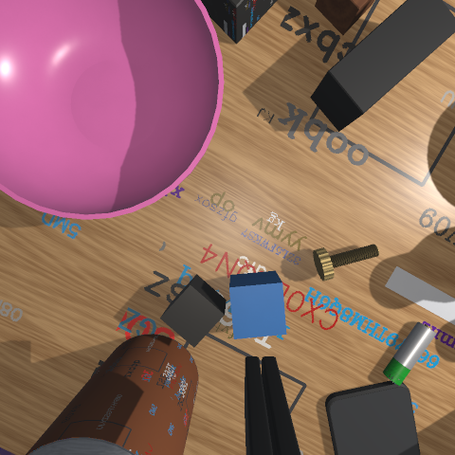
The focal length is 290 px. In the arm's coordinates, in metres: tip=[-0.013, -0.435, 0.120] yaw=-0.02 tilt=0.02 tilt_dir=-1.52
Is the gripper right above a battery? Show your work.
Battery: pixel (409, 353)
Where the gripper would land: (251, 314)
Offset right in the picture ≈ 0.123 m
Offset up in the picture ≈ -0.040 m
Picture right, in the arm's axes = (cos(yaw), sin(yaw)) = (cos(-0.02), sin(-0.02)) = (1.000, -0.020)
Picture up, in the arm's axes = (-sin(yaw), cos(yaw)) = (0.020, 1.000)
Move = offset right × picture right + offset up × picture up = 0.123 × (1.000, -0.020) + (-0.040) × (0.020, 1.000) = (0.122, -0.042) m
Goal = tip + move = (-0.013, -0.435) + (0.122, -0.042) = (0.109, -0.477) m
Length of the move = √(0.122² + (-0.042)²) = 0.129 m
Lined up (within 0.02 m)? 0.129 ≥ 0.02, so no
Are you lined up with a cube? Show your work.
Cube: pixel (257, 304)
Where the gripper would land: (251, 314)
Offset right in the picture ≈ 0.004 m
Offset up in the picture ≈ 0.006 m
Picture right, in the arm's axes = (cos(yaw), sin(yaw)) = (cos(-0.02), sin(-0.02)) = (1.000, -0.020)
Picture up, in the arm's axes = (-sin(yaw), cos(yaw)) = (0.020, 1.000)
Move = offset right × picture right + offset up × picture up = 0.004 × (1.000, -0.020) + 0.006 × (0.020, 1.000) = (0.004, 0.006) m
Goal = tip + move = (-0.013, -0.435) + (0.004, 0.006) = (-0.009, -0.429) m
Length of the move = √(0.004² + 0.006²) = 0.007 m
Lined up (within 0.02 m)? 0.007 < 0.02, so yes
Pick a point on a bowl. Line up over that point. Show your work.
Bowl: pixel (81, 98)
Where the gripper would land: (251, 314)
Offset right in the picture ≈ -0.124 m
Offset up in the picture ≈ 0.149 m
Picture right, in the arm's axes = (cos(yaw), sin(yaw)) = (cos(-0.02), sin(-0.02)) = (1.000, -0.020)
Picture up, in the arm's axes = (-sin(yaw), cos(yaw)) = (0.020, 1.000)
Move = offset right × picture right + offset up × picture up = -0.124 × (1.000, -0.020) + 0.149 × (0.020, 1.000) = (-0.121, 0.151) m
Goal = tip + move = (-0.013, -0.435) + (-0.121, 0.151) = (-0.134, -0.284) m
Length of the move = √((-0.121)² + 0.151²) = 0.193 m
Lined up before moving (within 0.02 m)? 0.193 ≥ 0.02, so no
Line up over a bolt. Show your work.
Bolt: pixel (344, 258)
Where the gripper would land: (251, 314)
Offset right in the picture ≈ 0.069 m
Offset up in the picture ≈ 0.034 m
Picture right, in the arm's axes = (cos(yaw), sin(yaw)) = (cos(-0.02), sin(-0.02)) = (1.000, -0.020)
Picture up, in the arm's axes = (-sin(yaw), cos(yaw)) = (0.020, 1.000)
Move = offset right × picture right + offset up × picture up = 0.069 × (1.000, -0.020) + 0.034 × (0.020, 1.000) = (0.070, 0.033) m
Goal = tip + move = (-0.013, -0.435) + (0.070, 0.033) = (0.057, -0.402) m
Length of the move = √(0.070² + 0.033²) = 0.077 m
Lined up before moving (within 0.02 m)? 0.077 ≥ 0.02, so no
